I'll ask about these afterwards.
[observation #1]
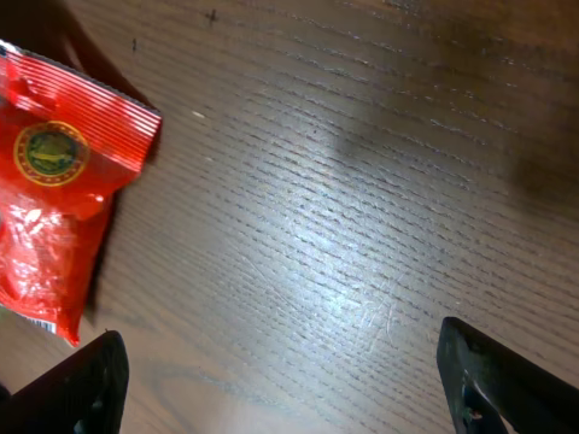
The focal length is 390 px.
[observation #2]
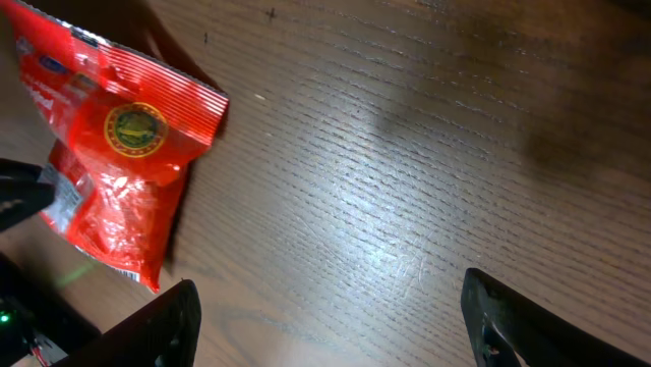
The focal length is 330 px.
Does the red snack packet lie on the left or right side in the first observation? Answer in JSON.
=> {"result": "left"}
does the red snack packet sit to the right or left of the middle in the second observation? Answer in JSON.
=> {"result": "left"}
